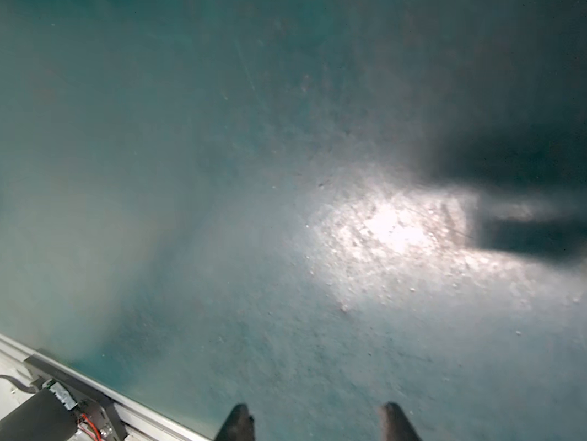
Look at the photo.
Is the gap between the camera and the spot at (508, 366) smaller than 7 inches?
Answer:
Yes.
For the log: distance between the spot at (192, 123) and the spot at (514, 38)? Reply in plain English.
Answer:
My estimate is 4.9 inches.
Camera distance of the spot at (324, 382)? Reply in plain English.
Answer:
It's roughly 7.4 inches from the lens.
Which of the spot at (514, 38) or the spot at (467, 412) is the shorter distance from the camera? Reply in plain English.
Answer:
The spot at (514, 38), by the look of it.
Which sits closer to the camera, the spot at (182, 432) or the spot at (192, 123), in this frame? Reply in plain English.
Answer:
The nearer one is the spot at (192, 123).
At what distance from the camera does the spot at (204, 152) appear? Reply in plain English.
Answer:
Maybe 6.7 inches.
